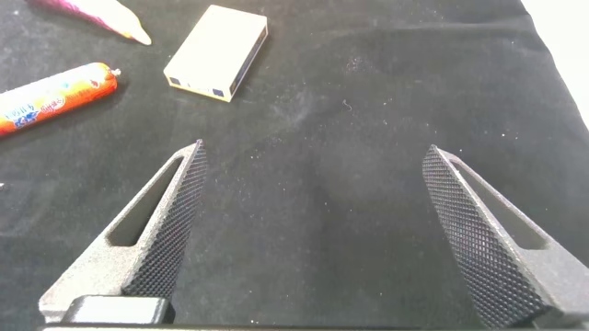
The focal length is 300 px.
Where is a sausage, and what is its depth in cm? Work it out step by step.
Position in the image: (55, 97)
Edges: (50, 76), (63, 112)
Span in pixels = sqrt((63 - 50)^2 + (112 - 76)^2) = 38 px
Real span ≈ 3.1 cm
Distance from the camera = focal length * real span / span in pixels = 300 * 3.1 / 38 = 24.5 cm
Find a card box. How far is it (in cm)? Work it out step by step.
Position in the image: (218, 52)
Edges: (188, 35), (248, 68)
Span in pixels = sqrt((248 - 188)^2 + (68 - 35)^2) = 68 px
Real span ≈ 6.4 cm
Distance from the camera = focal length * real span / span in pixels = 300 * 6.4 / 68 = 28.2 cm
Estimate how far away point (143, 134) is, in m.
0.25
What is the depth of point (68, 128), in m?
0.25
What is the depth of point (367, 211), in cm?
21.4
